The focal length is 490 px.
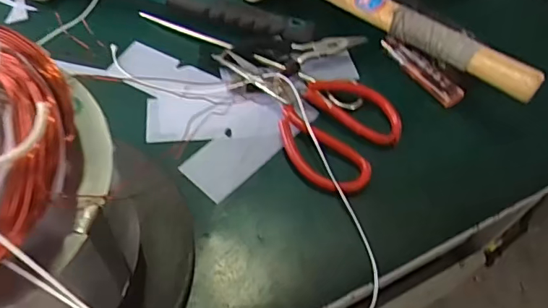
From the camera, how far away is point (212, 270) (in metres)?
0.343

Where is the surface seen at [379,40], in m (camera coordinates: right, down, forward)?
(0.097, -0.103, 0.451)

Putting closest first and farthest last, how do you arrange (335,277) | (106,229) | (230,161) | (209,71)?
(106,229) < (335,277) < (230,161) < (209,71)

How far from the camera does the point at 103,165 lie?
0.228 m

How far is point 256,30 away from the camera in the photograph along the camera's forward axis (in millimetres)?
446

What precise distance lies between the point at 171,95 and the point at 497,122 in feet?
0.908

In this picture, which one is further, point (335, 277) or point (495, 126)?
point (495, 126)

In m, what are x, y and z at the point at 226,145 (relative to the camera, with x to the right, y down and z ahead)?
(-0.038, -0.007, 0.397)

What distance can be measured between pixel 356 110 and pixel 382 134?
3.6 centimetres

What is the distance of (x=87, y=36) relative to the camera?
1.446 ft

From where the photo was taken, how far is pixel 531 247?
121.8 cm

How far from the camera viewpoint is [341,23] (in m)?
0.466

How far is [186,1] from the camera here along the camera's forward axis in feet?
1.483

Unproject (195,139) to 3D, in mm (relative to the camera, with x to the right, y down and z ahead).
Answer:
(-63, -11, 398)

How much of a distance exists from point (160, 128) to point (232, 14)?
0.128 m

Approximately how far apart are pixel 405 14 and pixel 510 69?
0.317 ft

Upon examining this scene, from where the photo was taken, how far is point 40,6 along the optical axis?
18.45 inches

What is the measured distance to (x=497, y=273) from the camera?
1099 mm

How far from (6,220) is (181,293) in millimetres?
167

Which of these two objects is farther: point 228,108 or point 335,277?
point 228,108

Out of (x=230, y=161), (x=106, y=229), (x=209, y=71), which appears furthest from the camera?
(x=209, y=71)

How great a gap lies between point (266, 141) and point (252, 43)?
10.2cm

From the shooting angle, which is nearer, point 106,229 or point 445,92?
point 106,229
